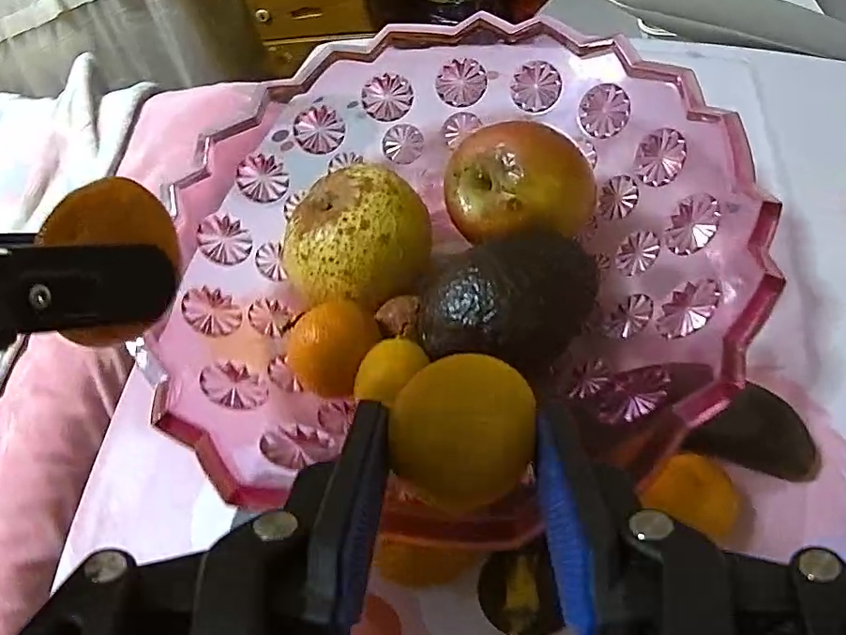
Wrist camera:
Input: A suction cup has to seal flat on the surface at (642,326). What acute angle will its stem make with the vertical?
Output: 38°
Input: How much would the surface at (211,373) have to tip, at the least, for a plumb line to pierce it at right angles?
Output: 46°
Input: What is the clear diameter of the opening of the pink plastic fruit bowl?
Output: 26 centimeters
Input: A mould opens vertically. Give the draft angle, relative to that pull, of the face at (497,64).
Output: 45°
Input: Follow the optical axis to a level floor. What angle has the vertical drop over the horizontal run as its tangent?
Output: 56°
